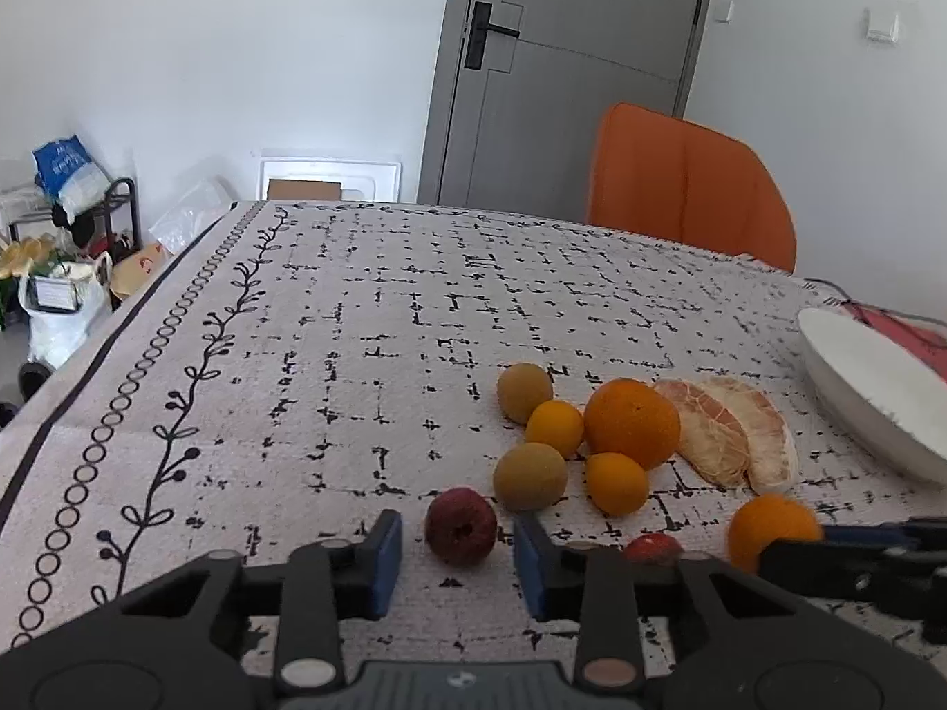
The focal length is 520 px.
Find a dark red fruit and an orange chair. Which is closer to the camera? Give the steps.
Dark red fruit: pixel (461, 528), depth ≈ 16.1 cm
Orange chair: pixel (686, 189), depth ≈ 79.3 cm
Comparison: 16.1 < 79.3
Closer: dark red fruit
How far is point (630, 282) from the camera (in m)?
0.401
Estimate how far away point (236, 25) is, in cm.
117.5
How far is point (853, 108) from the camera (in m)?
0.812
